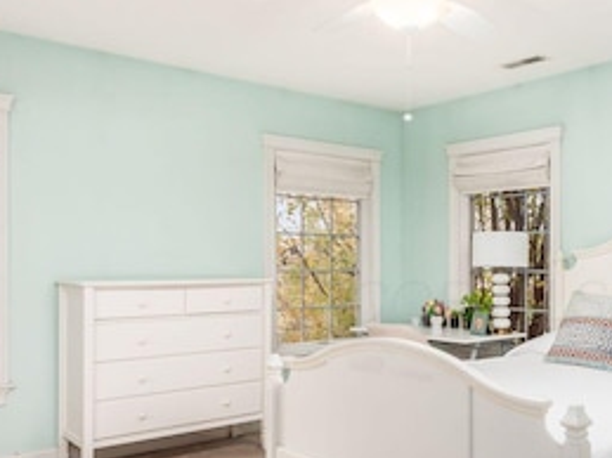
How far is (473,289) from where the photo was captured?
548 cm

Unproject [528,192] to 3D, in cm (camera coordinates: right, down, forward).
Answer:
(159, -26, 515)

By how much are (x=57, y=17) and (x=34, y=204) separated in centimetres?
106

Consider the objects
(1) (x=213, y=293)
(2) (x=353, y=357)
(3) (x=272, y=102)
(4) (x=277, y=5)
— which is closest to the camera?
(2) (x=353, y=357)

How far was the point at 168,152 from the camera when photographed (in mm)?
5101

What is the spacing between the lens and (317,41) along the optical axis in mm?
4412

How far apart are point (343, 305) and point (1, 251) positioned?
240cm

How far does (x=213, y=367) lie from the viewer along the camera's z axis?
459 centimetres

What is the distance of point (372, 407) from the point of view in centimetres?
275

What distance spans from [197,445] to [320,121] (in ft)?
8.13

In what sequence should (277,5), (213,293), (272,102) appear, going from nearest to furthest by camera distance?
(277,5) → (213,293) → (272,102)

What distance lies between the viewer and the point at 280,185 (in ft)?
18.1

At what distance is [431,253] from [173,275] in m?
1.96

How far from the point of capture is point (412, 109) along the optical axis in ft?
19.8

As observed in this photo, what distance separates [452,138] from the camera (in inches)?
223

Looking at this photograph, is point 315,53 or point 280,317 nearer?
point 315,53

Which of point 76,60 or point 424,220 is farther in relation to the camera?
point 424,220

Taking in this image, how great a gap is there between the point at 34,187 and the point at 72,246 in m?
0.38

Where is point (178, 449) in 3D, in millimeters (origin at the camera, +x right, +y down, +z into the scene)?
(-790, 1433, 4914)

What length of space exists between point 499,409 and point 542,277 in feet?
10.0

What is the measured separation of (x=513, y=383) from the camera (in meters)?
3.06

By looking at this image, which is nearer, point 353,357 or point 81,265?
point 353,357

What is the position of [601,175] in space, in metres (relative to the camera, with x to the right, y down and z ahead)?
(1.86, -0.34, 4.47)
